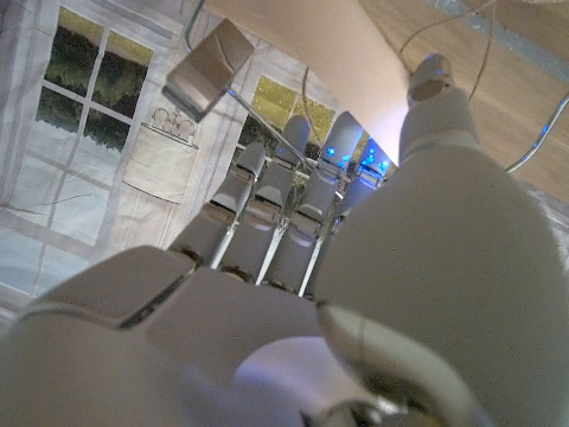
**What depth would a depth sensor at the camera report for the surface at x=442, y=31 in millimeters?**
The depth is 271 mm.

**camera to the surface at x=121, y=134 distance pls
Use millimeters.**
Its depth is about 516 mm.

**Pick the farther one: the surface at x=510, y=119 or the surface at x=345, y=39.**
The surface at x=510, y=119, I'd say.

